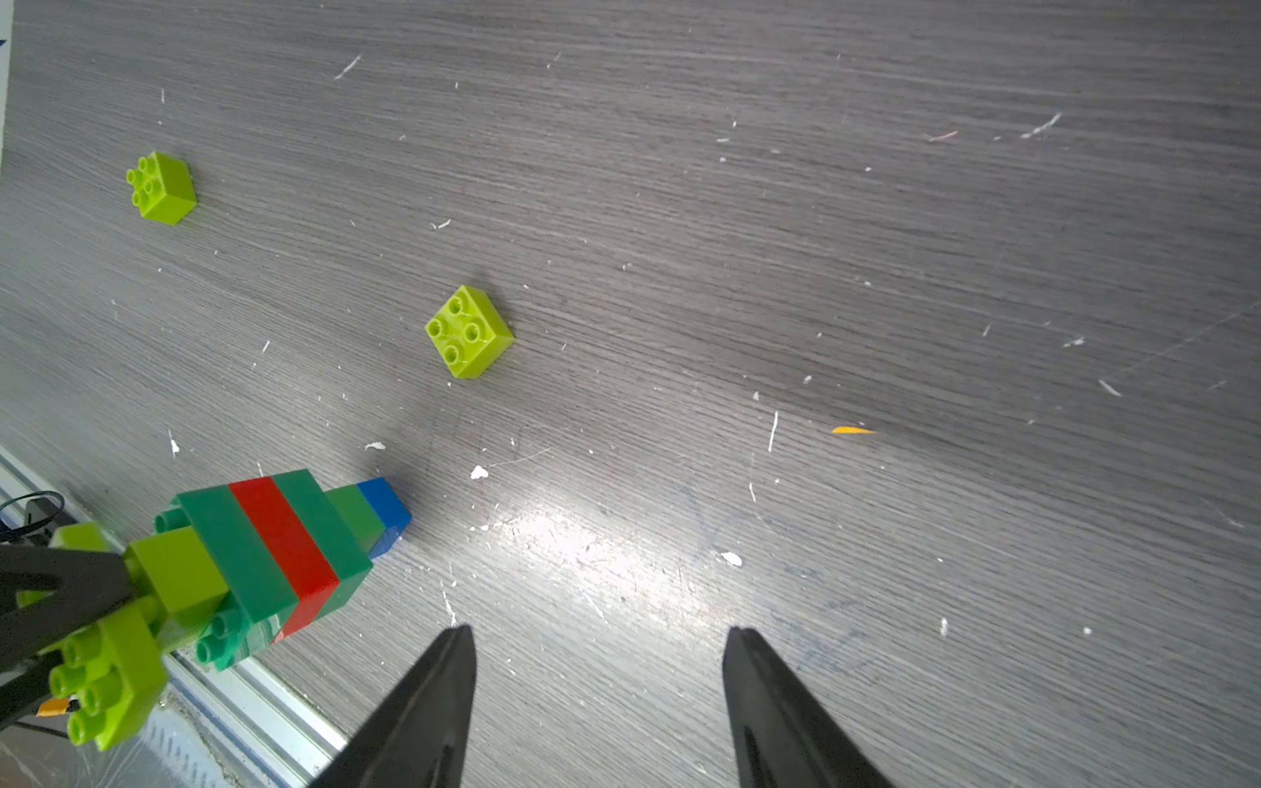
> Drawing a vertical divider line midway between the small lime brick near (470,335) and the matte grey wood grain, which side of it is the matte grey wood grain on, left or right?
right
> In a NumPy image array indexed as img[row, col] with row 0 at the top, is the row index of the matte grey wood grain larger than that of the green brick near (365,526)?
no
> Looking through the camera, which side of the green brick near (365,526) does the matte grey wood grain sit on, right or left?
right
> Which of the green brick near (365,526) or the matte grey wood grain would a wiper moving upward from the image's bottom border reach sooner?
the green brick
